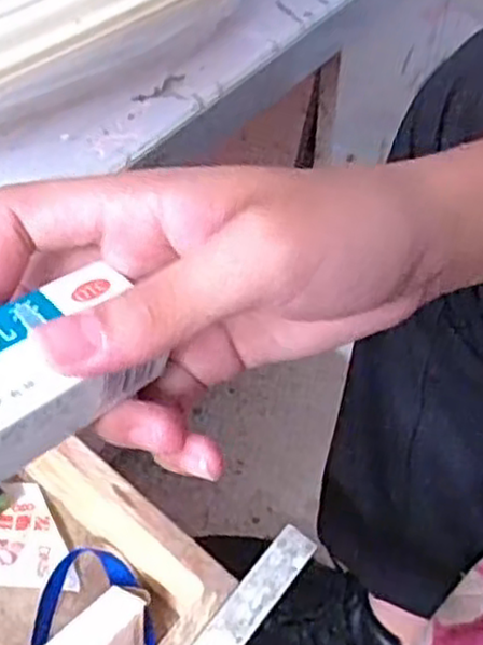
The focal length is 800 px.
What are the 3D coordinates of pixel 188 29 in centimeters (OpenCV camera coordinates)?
(-2.7, -14.9, 40.4)

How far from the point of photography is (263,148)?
68.2cm

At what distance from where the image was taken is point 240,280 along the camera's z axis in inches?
8.03

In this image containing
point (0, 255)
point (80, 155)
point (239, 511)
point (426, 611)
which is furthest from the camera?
point (239, 511)

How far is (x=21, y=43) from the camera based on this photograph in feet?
1.177

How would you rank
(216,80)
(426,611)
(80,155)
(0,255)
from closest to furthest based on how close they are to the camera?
(0,255), (80,155), (216,80), (426,611)

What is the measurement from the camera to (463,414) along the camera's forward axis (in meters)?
0.442

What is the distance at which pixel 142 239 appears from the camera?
0.221 m

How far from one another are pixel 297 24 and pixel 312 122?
124 millimetres

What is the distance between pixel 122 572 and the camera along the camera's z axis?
0.423 meters

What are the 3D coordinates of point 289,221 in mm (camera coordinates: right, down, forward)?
(12, -26, 206)

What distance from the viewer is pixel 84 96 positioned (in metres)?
0.380

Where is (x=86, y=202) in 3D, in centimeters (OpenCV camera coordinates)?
(-4.3, -3.3, 21.9)

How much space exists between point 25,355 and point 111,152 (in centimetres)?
19.2

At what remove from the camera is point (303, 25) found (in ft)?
1.477

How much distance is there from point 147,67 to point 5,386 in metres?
0.246

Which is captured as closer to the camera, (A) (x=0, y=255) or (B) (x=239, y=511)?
(A) (x=0, y=255)

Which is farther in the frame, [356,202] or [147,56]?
[147,56]

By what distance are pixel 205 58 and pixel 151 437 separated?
258 mm

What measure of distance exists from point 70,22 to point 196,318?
0.743ft

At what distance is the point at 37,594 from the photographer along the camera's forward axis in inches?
16.43

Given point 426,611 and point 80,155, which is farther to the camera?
point 426,611

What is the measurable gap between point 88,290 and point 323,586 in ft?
1.395
